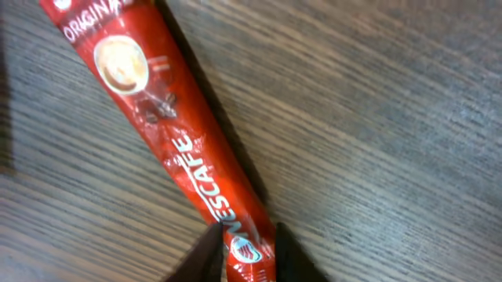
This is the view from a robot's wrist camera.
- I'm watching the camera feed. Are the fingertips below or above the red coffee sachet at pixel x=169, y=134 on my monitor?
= below
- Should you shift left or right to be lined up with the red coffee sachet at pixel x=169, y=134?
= left
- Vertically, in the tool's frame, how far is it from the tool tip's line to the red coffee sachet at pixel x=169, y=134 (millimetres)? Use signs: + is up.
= +39
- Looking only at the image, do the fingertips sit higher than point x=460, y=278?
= yes
